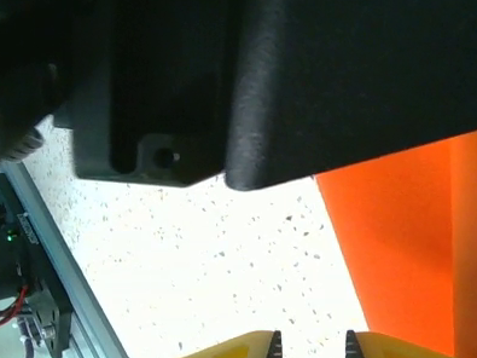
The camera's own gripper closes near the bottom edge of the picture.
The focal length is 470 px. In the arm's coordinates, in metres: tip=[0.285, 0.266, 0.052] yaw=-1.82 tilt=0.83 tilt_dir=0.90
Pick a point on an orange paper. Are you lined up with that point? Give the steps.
Orange paper: pixel (441, 246)
Going straight down, the gripper lands at: (437, 287)
Gap right in the picture ≈ 0.001 m
Gap up in the picture ≈ 0.012 m
Picture right, in the arm's axes = (cos(yaw), sin(yaw)) = (cos(-1.82), sin(-1.82)) = (-0.247, -0.969)
Picture up, in the arm's axes = (-sin(yaw), cos(yaw)) = (0.969, -0.247)
Move = gap right × picture right + gap up × picture up = 0.001 × (-0.247, -0.969) + 0.012 × (0.969, -0.247) = (0.011, -0.004) m
New position = tip + move = (0.285, 0.266) + (0.011, -0.004) = (0.296, 0.262) m
Distance to move = √(0.011² + (-0.004)²) = 0.012 m
Lined up (within 0.02 m)? 0.012 < 0.02, so yes
